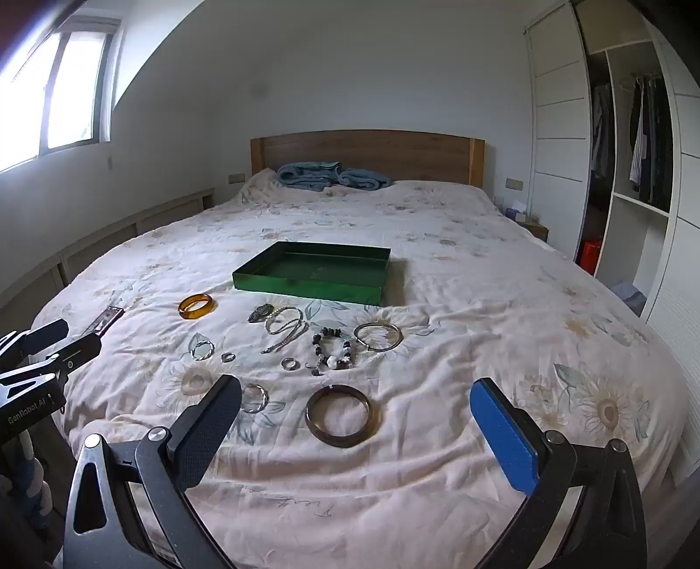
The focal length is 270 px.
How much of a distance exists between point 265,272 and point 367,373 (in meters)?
0.374

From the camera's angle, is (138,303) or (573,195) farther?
(573,195)

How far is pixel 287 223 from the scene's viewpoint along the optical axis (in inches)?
39.94

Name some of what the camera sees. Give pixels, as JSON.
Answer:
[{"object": "beaded bracelet", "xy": [333, 348]}, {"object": "silver chain", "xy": [285, 326]}, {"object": "silver bangle", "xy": [377, 336]}, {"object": "amber bangle", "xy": [197, 305]}, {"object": "dark bangle", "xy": [342, 416]}, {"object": "open wardrobe", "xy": [630, 145]}]

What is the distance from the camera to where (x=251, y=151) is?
1.882 metres

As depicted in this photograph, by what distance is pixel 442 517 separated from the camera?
0.539 ft

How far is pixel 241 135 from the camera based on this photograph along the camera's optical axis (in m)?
1.860

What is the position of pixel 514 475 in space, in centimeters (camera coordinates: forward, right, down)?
(6.0, 5.0, 5.5)

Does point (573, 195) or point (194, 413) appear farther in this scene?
point (573, 195)

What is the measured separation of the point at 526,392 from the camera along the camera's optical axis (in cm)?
28.2

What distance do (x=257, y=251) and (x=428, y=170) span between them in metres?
1.623

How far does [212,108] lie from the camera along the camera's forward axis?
5.673ft

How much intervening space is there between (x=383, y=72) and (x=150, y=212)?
6.654ft

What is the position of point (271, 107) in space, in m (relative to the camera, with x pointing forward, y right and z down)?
(1.742, -0.706, -1.585)

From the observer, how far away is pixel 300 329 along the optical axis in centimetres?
40.6

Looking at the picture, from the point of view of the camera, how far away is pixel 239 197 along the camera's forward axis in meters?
1.578

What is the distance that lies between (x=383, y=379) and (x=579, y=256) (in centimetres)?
179.7
